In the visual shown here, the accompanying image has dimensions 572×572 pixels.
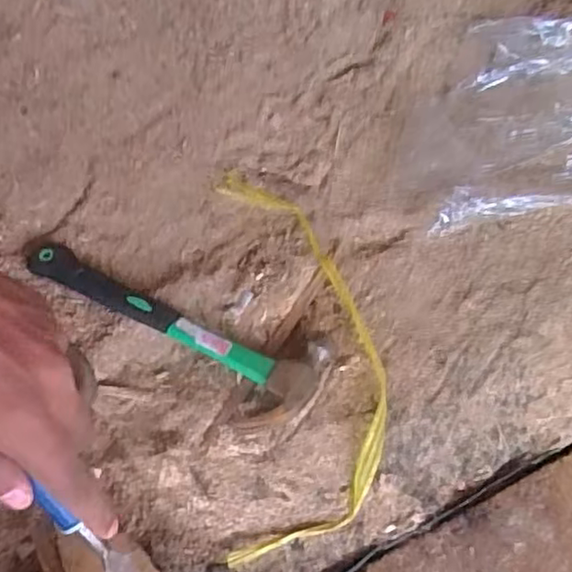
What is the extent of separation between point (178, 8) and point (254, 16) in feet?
0.269

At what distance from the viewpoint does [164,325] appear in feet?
1.740

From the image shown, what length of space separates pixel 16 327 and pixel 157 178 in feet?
1.114

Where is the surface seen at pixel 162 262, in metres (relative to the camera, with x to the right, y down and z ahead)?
(-0.106, -0.020, 0.568)

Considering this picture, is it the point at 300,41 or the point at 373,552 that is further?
the point at 300,41

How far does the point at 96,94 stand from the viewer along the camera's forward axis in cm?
65.4

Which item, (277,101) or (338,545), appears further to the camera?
(277,101)

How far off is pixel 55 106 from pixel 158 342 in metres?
0.266

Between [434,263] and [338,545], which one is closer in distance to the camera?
[338,545]

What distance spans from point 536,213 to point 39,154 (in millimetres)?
445

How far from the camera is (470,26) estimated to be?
2.149 ft

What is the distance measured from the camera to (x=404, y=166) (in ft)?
1.943

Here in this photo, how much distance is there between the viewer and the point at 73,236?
581mm

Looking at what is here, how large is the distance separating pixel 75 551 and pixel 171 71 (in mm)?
454

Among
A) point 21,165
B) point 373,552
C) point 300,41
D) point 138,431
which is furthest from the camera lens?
point 300,41

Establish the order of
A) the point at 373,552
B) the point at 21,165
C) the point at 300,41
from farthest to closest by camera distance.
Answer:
the point at 300,41
the point at 21,165
the point at 373,552

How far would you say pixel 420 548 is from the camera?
1.466 feet

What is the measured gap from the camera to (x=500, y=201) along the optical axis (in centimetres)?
55.0

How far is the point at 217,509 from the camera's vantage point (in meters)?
0.463

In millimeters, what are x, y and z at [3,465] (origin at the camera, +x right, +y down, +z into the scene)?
(-124, 79, 289)

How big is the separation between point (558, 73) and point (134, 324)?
43.9 cm

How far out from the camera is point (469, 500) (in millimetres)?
461

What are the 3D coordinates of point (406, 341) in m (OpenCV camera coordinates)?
(0.095, 0.044, 0.514)
